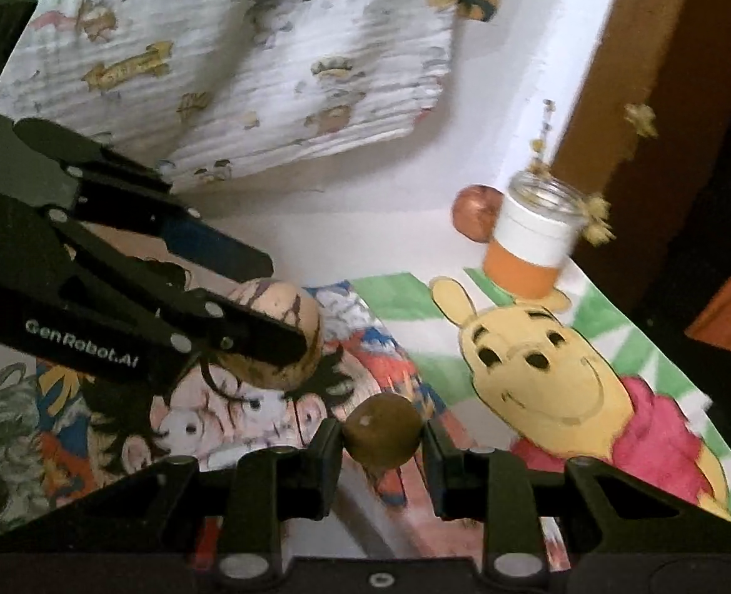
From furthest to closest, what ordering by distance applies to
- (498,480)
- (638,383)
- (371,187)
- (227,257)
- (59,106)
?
1. (371,187)
2. (638,383)
3. (59,106)
4. (227,257)
5. (498,480)

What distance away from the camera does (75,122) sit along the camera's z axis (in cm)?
30.3

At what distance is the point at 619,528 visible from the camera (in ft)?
0.190

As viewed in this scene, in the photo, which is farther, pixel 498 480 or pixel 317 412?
pixel 317 412

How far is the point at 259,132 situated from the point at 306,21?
0.350 feet

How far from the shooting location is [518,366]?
381mm

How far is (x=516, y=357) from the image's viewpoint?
389 millimetres

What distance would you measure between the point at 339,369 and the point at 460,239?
253mm

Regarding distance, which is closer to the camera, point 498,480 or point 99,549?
point 99,549

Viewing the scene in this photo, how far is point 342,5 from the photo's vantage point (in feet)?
1.099

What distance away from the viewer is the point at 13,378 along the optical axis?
0.255 metres

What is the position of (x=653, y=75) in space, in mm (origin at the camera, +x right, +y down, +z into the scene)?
(276, -219, 354)

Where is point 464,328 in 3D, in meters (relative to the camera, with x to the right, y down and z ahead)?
(0.087, 0.028, 0.405)

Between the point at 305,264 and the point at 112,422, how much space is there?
22.6 centimetres

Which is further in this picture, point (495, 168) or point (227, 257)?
point (495, 168)

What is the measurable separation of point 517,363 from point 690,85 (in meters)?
0.359

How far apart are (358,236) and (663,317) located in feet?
1.699

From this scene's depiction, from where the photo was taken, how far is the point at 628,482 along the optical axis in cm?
7.2

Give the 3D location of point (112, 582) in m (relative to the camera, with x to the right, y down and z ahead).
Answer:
(-0.033, 0.036, 0.045)

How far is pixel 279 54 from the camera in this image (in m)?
0.353

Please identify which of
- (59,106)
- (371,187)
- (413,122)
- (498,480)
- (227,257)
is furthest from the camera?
(371,187)

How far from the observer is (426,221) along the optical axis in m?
0.536

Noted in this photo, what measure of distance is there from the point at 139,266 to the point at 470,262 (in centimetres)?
39.9
